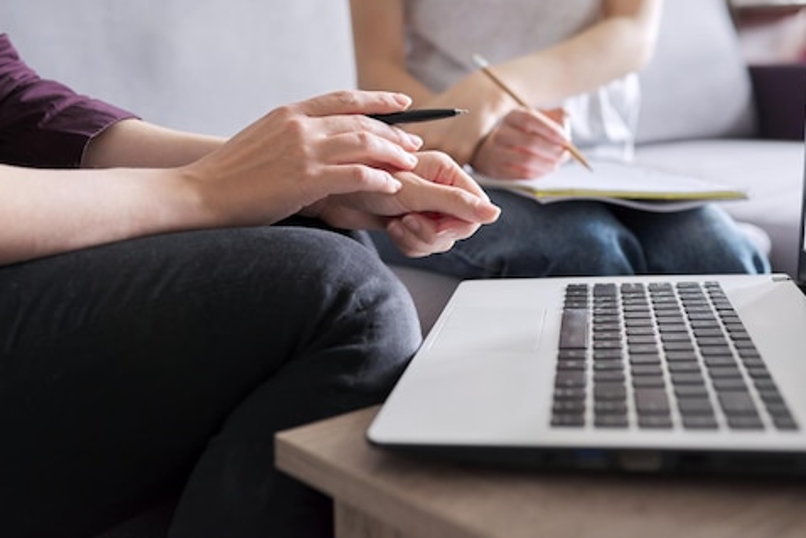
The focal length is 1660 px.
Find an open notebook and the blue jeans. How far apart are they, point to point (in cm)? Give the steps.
Open notebook: pixel (623, 184), depth ≈ 150.8 cm
Blue jeans: pixel (591, 243), depth ≈ 146.3 cm
Difference in the image plane ≈ 6.3 cm
Depth difference = 150.8 − 146.3 = 4.5 cm
Total distance = √(difference in the image plane² + depth difference²) = √(6.3² + 4.5²) = 7.7 cm
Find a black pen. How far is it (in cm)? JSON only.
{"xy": [417, 115], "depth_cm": 120.7}
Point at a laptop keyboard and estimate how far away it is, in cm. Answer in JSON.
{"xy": [661, 361], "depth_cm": 102.0}
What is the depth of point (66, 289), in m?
1.05
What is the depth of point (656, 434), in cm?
93.7
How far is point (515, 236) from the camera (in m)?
1.47
